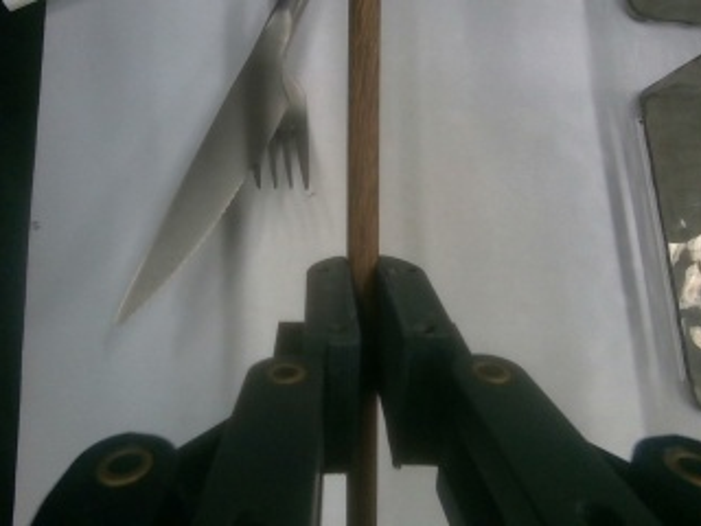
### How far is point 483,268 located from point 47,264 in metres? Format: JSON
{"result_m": 0.16}

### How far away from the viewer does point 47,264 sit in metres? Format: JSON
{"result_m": 0.16}

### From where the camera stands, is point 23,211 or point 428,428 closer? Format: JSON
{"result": "point 428,428"}

